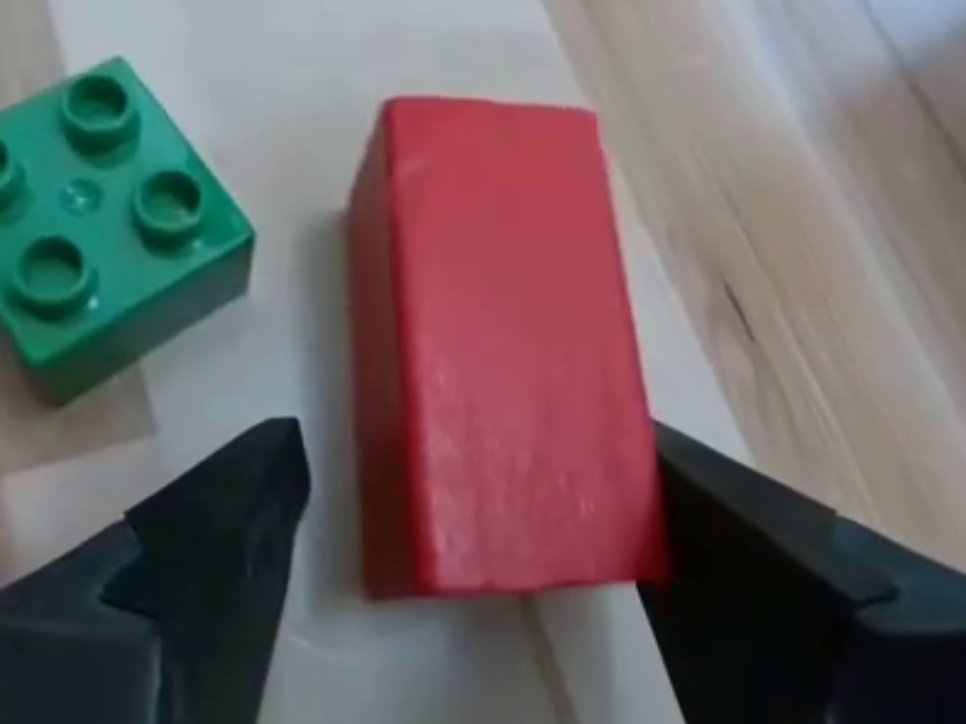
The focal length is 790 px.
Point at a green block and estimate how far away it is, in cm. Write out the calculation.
Location: (86, 218)
Edges: (14, 105), (163, 338)
Span in pixels = sqrt((163 - 14)**2 + (338 - 105)**2) = 277 px
Real span ~ 3.4 cm
Depth = focal length * real span / span in pixels = 790 * 3.4 / 277 = 9.7 cm
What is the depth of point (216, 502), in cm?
7.9
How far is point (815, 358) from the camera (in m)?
0.13
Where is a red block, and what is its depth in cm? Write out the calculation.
Location: (505, 436)
Edges: (485, 103), (517, 591)
Span in pixels = sqrt((517 - 485)**2 + (591 - 103)**2) = 489 px
Real span ~ 5.6 cm
Depth = focal length * real span / span in pixels = 790 * 5.6 / 489 = 9.0 cm
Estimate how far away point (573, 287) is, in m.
0.09
